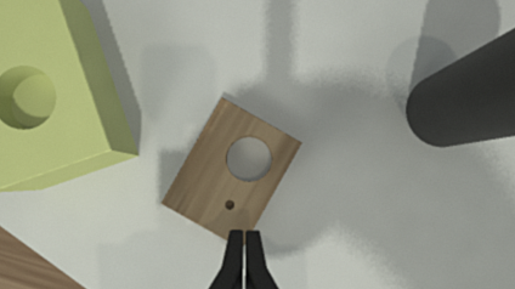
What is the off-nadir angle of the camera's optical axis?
About 6°.
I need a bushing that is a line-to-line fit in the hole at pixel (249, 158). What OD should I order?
About 24 millimetres.
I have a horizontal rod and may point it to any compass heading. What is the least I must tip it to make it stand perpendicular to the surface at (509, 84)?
About 0°.
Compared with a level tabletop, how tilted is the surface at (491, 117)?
About 90°.
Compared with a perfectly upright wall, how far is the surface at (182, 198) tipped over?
About 90°.
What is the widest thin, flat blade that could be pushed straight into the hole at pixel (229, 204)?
About 5 millimetres.
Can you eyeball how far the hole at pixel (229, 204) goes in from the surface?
About 6 millimetres.
